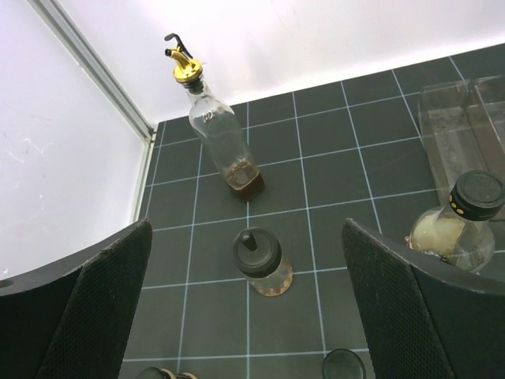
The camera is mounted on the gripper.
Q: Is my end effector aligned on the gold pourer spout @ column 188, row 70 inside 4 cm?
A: no
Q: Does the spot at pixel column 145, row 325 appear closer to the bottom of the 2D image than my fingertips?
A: yes
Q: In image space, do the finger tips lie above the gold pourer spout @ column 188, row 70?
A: no
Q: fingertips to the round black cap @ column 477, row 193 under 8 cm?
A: no
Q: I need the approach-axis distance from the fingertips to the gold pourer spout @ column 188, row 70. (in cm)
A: 26.0 cm
